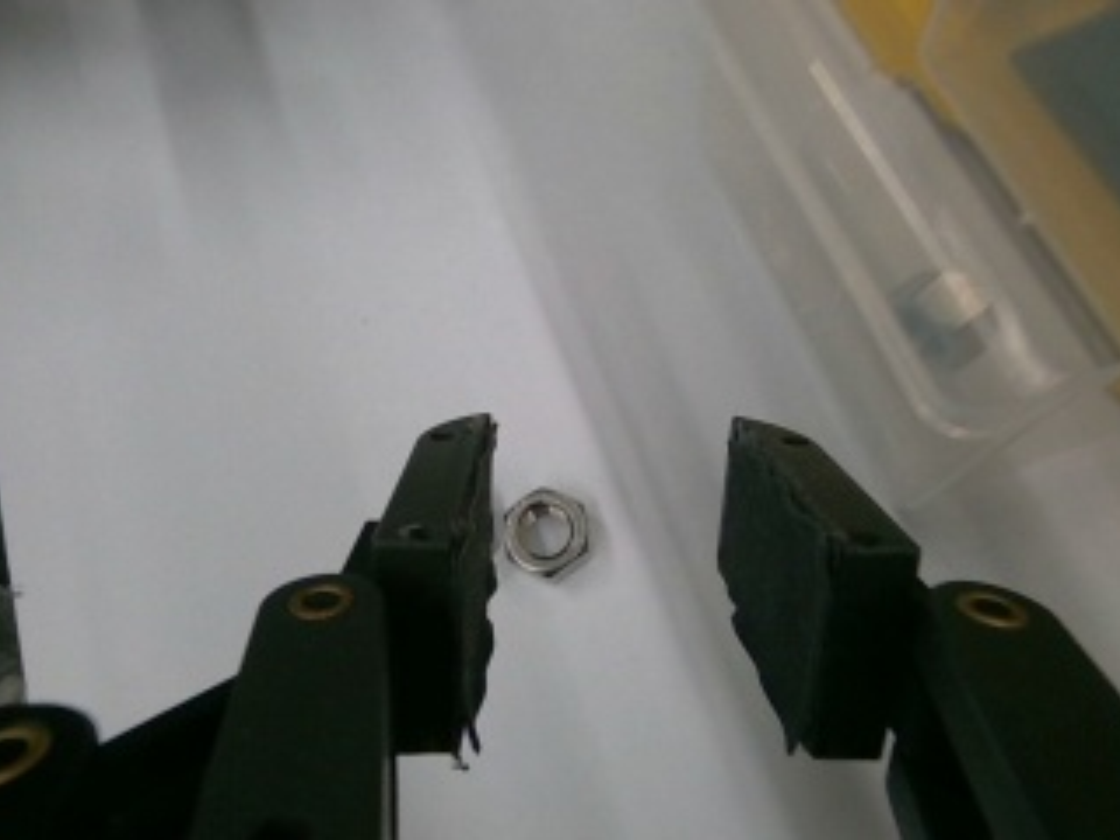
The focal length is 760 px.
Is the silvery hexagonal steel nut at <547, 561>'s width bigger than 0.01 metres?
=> yes
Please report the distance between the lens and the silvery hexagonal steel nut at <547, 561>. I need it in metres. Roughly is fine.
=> about 0.19 metres
